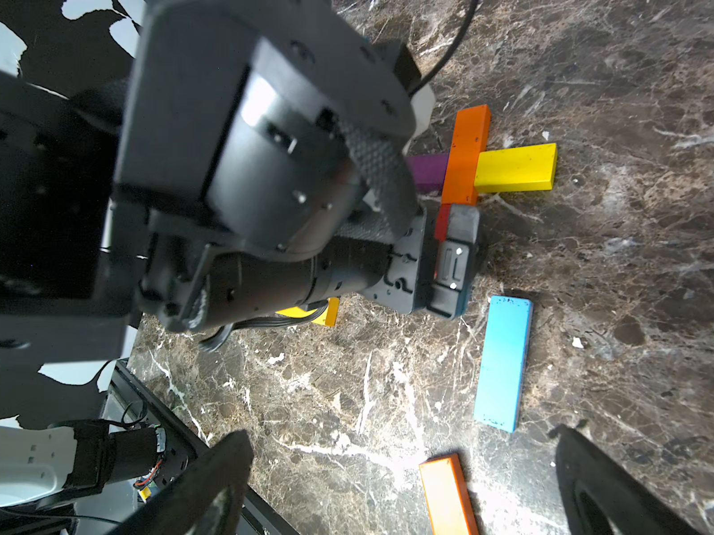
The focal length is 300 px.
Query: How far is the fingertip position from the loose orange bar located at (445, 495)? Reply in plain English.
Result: 16.2 cm in a straight line.
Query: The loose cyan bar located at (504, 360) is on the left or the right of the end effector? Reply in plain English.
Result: From what I can see, right.
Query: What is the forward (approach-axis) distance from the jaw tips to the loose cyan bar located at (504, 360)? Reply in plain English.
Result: About 10.6 cm, forward only.
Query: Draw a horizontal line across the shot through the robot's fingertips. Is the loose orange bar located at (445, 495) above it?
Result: No.
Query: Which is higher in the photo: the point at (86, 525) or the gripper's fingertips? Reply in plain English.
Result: The gripper's fingertips are higher in the photo.
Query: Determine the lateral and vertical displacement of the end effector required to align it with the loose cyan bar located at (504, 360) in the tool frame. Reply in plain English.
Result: It's 7.6 cm to the right and 6.1 cm down in the gripper's frame.
